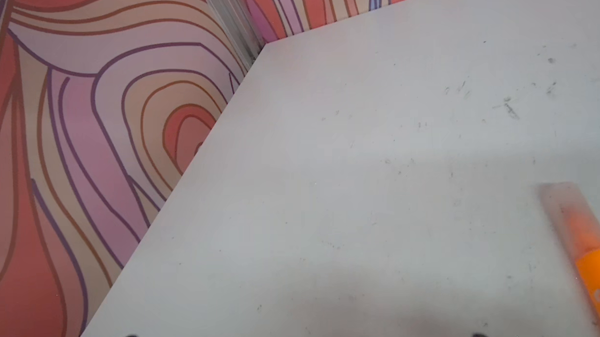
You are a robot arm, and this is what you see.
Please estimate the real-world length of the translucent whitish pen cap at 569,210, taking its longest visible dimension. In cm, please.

3.9 centimeters, roughly.

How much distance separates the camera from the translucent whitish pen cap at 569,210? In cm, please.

Roughly 15.5 centimeters.

